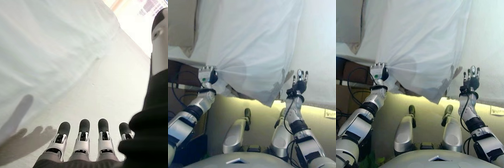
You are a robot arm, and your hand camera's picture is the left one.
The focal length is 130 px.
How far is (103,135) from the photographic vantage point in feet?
0.419

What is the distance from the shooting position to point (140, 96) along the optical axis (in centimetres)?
40.6

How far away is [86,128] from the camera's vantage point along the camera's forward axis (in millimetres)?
135

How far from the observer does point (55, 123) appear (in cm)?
22.5
